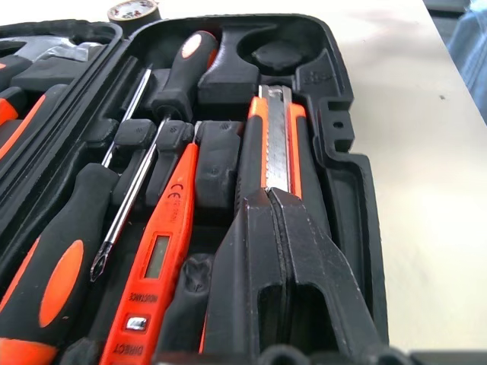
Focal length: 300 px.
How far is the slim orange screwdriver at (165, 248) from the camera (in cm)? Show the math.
Real span ≈ 1.8 cm
Edge pixels: (142, 240), (186, 255)
Span in the image = √((186 - 142)² + (255 - 240)²) = 46 px
Depth = focal length × real span / span in the image = 300 × 1.8 / 46 = 11.7 cm
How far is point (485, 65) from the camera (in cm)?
67.3
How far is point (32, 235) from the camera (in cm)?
12.0
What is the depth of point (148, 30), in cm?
21.9
